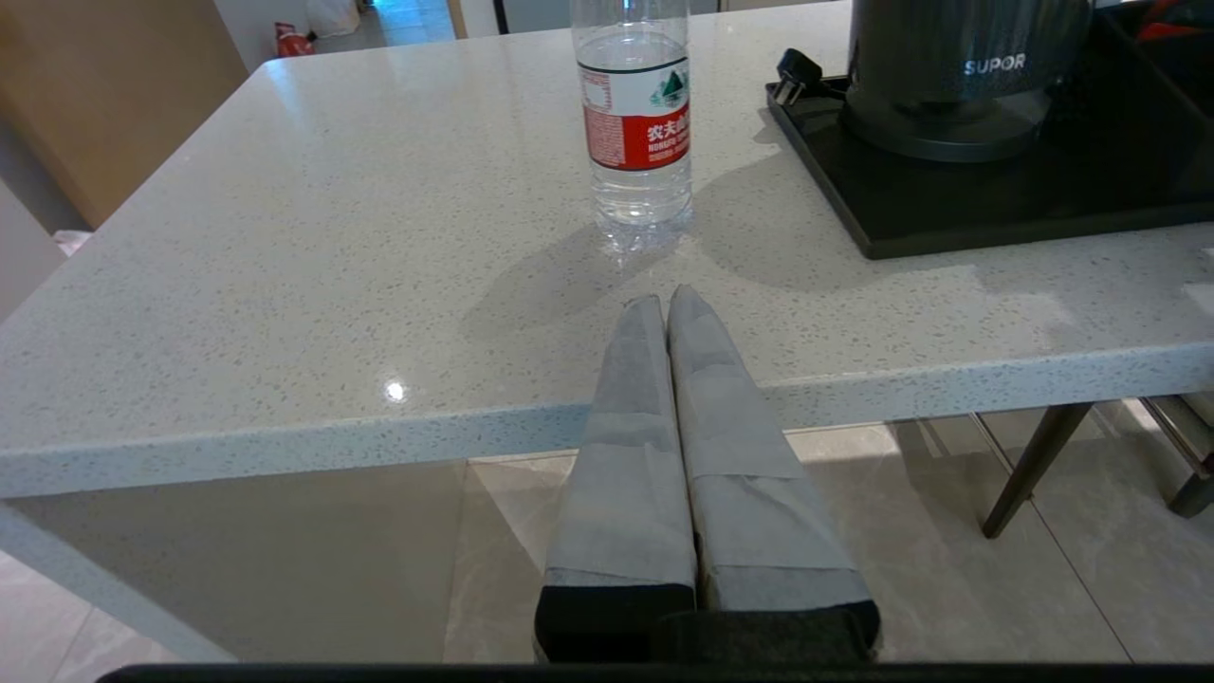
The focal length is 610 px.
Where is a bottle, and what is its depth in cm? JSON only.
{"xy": [630, 31], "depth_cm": 29.7}
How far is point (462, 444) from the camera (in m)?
0.324
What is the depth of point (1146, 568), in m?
1.059
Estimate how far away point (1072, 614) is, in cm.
102.4
